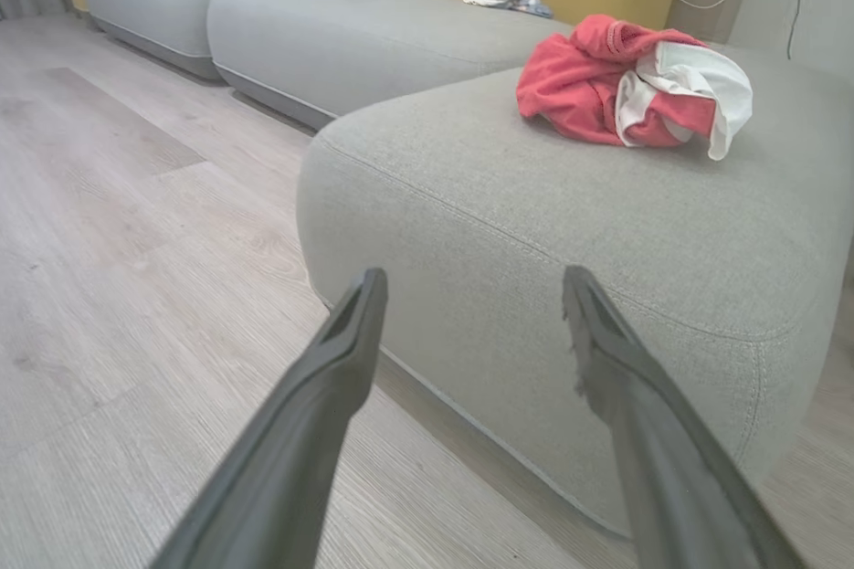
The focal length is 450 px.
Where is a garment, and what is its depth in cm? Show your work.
Pixel: (630, 86)
Endpoints: (526, 63), (751, 111)
Size in the image = √((751 − 526)² + (111 − 63)²) = 230 px
Physical size ≈ 22.8 cm
Depth = focal length × physical size / size in the image = 450 × 22.8 / 230 = 44.6 cm
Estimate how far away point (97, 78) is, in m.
1.607
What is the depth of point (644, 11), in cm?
125.4
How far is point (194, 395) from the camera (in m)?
0.593
